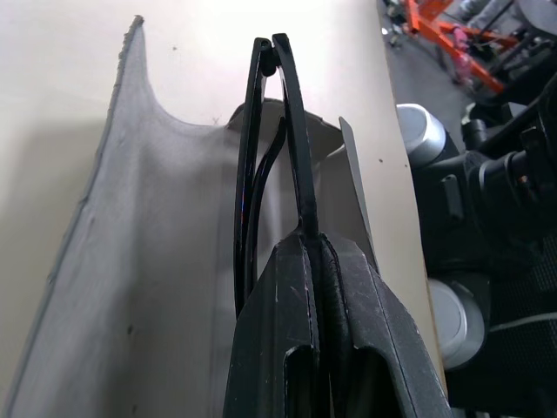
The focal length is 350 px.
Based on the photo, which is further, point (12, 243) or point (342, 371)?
point (12, 243)

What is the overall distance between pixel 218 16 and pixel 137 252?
142 mm

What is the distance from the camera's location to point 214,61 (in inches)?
6.85

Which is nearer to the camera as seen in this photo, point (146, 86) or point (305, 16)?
point (146, 86)

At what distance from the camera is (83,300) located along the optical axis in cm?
10.8

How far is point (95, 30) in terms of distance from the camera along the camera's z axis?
14.9cm

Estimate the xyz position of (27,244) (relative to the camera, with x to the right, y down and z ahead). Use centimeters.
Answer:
(-7.9, 0.9, 10.7)

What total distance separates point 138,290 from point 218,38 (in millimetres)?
138

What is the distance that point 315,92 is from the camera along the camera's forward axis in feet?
0.654

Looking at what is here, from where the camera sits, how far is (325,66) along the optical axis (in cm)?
21.3

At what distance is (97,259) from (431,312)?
0.155 metres

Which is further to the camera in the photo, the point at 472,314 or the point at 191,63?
the point at 472,314

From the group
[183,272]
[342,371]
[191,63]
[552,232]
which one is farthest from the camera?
[552,232]

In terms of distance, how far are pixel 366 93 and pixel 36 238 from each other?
7.70 inches

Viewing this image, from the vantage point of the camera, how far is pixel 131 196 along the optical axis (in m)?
0.128

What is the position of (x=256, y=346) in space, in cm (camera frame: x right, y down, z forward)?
(-0.4, 2.3, 6.0)

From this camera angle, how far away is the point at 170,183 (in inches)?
5.40

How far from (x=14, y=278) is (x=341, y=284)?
3.84 inches

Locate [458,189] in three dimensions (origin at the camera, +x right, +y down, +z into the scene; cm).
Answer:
(17.3, -2.4, 32.4)

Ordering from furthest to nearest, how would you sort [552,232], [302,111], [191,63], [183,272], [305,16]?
1. [552,232]
2. [305,16]
3. [191,63]
4. [183,272]
5. [302,111]

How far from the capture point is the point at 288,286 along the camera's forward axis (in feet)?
0.225

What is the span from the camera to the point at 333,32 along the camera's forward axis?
0.232 metres

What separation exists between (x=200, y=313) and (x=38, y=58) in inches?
4.70
